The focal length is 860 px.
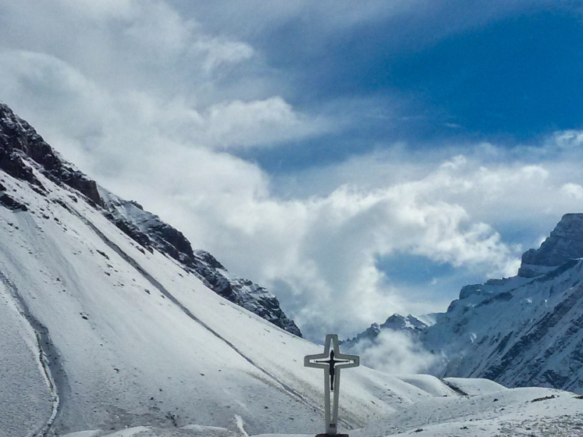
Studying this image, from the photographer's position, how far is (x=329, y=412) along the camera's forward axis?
39.0 metres

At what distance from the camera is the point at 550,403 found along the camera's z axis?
62.2 metres

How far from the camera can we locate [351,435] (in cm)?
6420

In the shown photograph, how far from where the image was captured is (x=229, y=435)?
7580 cm

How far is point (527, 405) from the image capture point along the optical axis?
63.1m

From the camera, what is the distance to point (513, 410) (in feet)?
200

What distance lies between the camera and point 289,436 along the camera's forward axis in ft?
228

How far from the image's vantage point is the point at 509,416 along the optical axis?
57.8 m

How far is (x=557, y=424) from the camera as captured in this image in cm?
5455
